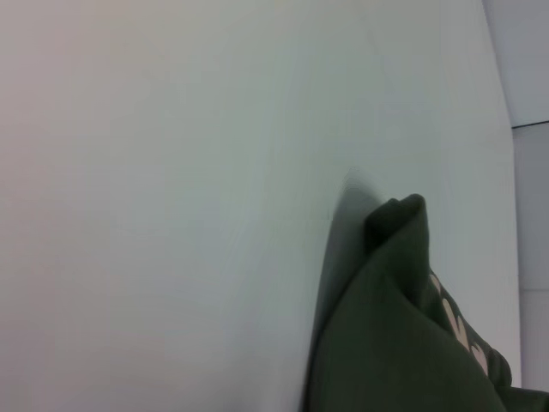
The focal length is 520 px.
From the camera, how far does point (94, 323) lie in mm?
131

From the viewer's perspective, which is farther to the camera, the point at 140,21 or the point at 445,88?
the point at 445,88

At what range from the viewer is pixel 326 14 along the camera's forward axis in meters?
0.293

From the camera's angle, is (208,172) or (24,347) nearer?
(24,347)

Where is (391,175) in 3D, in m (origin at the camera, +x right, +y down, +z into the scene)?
(0.086, -0.024, 0.367)

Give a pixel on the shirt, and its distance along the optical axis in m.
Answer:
(400, 326), 0.264 m

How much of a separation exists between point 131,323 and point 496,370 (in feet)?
1.368

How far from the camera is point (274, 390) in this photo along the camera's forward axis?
0.199 meters

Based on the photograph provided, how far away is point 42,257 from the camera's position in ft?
0.398

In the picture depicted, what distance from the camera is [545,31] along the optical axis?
3.179 feet

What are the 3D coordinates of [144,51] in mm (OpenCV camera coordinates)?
(-38, -48, 159)

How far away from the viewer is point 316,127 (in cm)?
26.3

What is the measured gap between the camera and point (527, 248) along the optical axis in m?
1.017

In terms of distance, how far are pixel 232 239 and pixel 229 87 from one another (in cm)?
5.8

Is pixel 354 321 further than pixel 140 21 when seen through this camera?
Yes

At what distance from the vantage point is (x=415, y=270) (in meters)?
0.270

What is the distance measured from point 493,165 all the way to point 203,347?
79.7 centimetres

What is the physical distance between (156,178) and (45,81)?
42 millimetres
